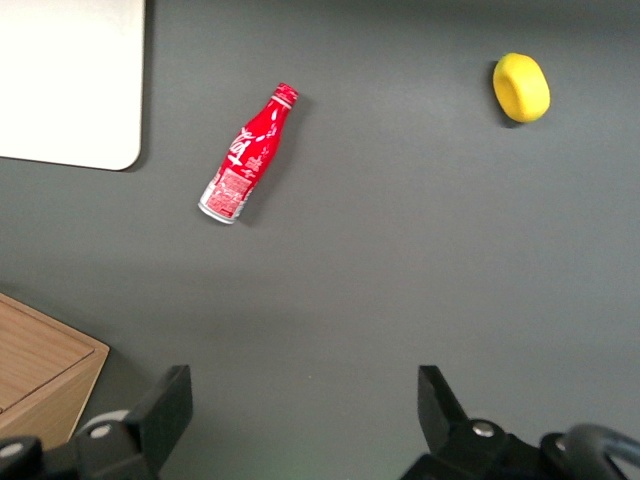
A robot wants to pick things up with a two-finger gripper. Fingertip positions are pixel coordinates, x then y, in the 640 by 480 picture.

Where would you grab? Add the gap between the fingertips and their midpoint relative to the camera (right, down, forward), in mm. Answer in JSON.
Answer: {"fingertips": [[513, 126], [518, 51]], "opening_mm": 90, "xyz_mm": [239, -189, 478]}

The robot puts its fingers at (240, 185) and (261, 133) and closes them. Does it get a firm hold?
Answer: No

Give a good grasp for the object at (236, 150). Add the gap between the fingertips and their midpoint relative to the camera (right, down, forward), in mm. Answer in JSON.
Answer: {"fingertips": [[230, 139], [277, 168]], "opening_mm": 70, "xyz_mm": [-90, -111, 493]}

